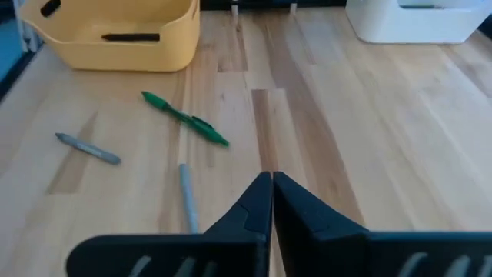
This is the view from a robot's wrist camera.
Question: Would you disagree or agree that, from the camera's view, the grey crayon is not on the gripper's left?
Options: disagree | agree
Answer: disagree

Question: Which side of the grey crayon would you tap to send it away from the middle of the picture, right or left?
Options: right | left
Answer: right

